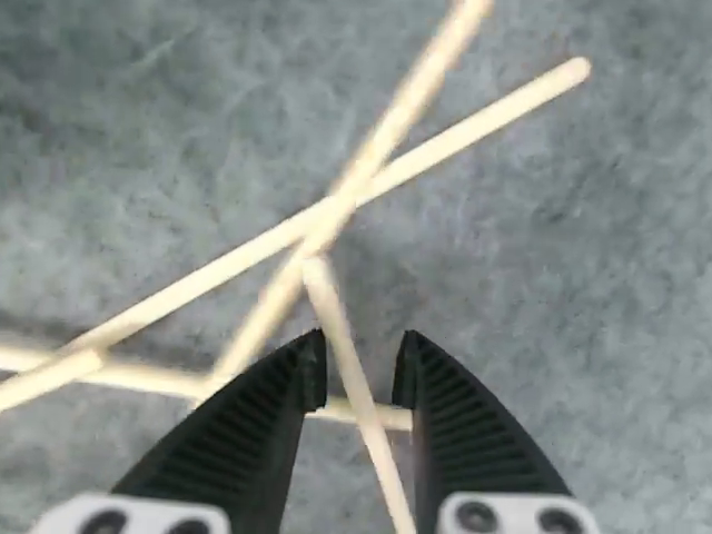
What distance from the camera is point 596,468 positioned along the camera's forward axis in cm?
16.0

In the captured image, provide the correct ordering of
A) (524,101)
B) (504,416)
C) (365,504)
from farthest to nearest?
(365,504) > (524,101) > (504,416)

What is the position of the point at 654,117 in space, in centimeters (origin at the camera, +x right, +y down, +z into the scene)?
(7.3, -3.8, 12.8)

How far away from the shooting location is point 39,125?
10.9 cm

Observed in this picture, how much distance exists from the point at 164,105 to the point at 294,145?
0.096ft

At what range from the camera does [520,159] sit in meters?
0.126

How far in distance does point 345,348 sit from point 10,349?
0.265 feet

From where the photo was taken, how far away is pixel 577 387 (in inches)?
5.89

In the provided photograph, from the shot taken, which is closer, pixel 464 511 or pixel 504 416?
pixel 464 511

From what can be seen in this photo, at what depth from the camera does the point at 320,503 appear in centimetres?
14.8

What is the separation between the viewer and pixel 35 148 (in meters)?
0.111

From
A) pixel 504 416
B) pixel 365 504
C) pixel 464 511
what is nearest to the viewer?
pixel 464 511

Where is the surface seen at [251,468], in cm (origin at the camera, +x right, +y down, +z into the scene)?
(-2.0, 3.5, 8.6)

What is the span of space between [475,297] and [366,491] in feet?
0.219

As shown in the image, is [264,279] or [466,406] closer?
[466,406]

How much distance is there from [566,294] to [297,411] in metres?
0.080

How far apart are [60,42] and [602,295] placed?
5.75 inches

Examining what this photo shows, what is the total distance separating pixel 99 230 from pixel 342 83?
6.6cm

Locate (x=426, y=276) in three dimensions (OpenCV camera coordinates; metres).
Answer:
(0.016, 0.002, 0.132)

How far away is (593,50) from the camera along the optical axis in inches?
4.75

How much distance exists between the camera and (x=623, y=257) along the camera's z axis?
13.9cm

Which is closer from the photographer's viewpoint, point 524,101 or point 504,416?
point 504,416

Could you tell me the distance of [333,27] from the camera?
0.364 feet
